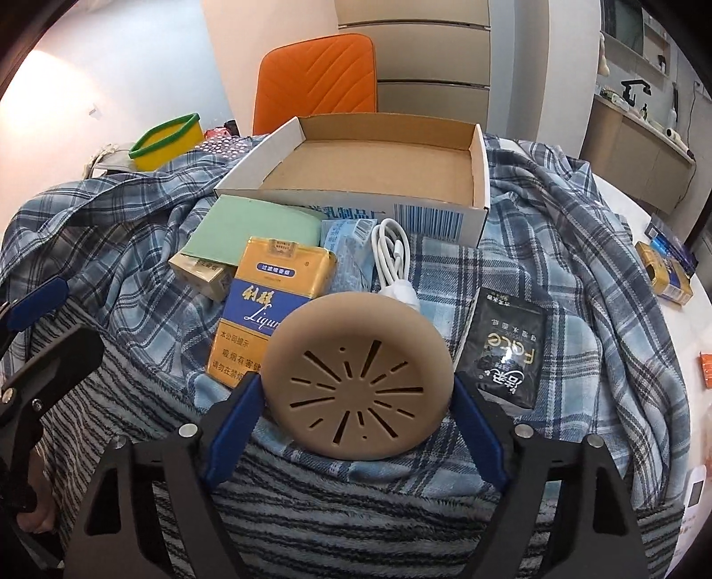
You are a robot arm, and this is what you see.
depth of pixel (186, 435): 6 cm
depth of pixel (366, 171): 27 cm
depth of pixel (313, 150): 31 cm
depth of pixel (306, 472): 11 cm
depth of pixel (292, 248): 14 cm
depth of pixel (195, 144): 35 cm
